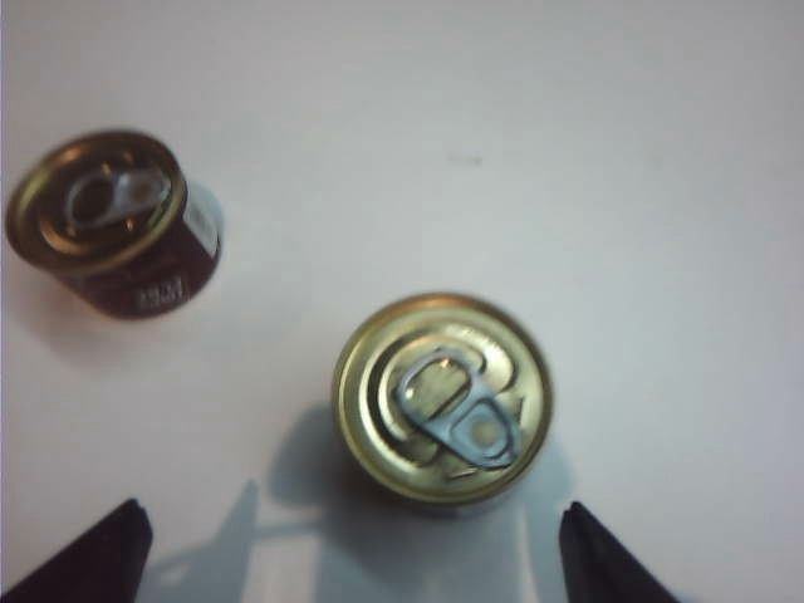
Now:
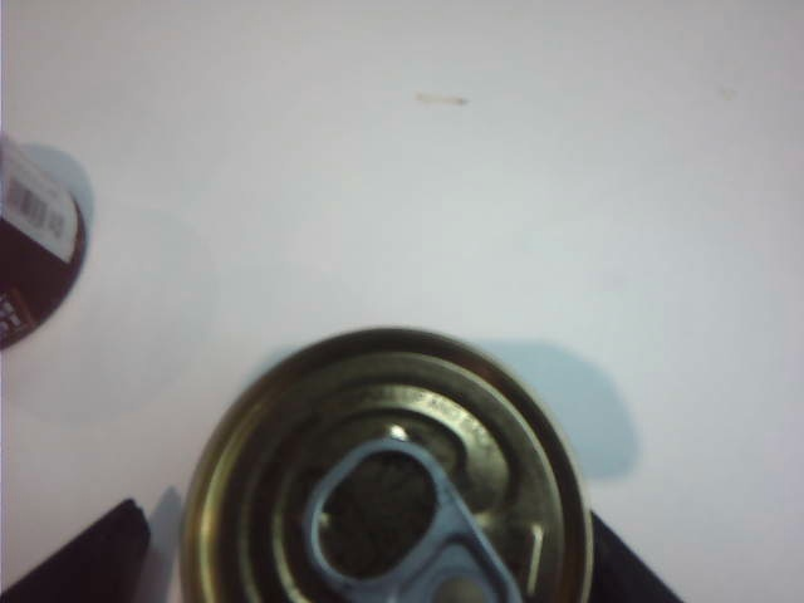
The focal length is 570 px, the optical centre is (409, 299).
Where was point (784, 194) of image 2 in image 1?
[689, 232]
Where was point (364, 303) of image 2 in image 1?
[413, 292]
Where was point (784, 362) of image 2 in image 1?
[683, 335]
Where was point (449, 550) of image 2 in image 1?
[478, 406]
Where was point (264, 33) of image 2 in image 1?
[341, 108]
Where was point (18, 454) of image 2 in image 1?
[178, 382]
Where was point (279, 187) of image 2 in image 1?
[354, 215]
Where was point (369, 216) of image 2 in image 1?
[416, 236]
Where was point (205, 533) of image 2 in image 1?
[343, 396]
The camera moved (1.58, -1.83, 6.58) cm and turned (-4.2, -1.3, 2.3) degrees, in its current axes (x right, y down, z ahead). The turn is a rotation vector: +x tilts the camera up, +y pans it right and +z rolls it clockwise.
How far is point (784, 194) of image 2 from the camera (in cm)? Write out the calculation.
Same point in image 1: (689, 232)
Lens distortion: small
With the camera's turn undone = (689, 232) rotated by (4.2, 1.3, -2.3) degrees = (705, 176)
Parallax in x = 705 - 784 = -79 px
Pixels from centre = 705 - 409 = 296 px
Depth = (focal length × move right - pixels from centre × move ahead) / parallax = (570 × 1.58 - 296 × 6.58) / (-79) = (900.6 - 1947.68) / (-79) = -1047.08 / (-79) = 13.3 cm
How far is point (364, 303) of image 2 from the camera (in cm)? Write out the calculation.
Same point in image 1: (413, 292)
Lens distortion: small
With the camera's turn undone = (413, 292) rotated by (4.2, 1.3, -2.3) degrees = (425, 250)
Parallax in x = 425 - 364 = 61 px
Pixels from centre = 425 - 409 = 16 px
Depth = (focal length × move right - pixels from centre × move ahead) / parallax = (570 × 1.58 - 16 × 6.58) / 61 = (900.6 - 105.28) / 61 = 795.32 / 61 = 13.0 cm
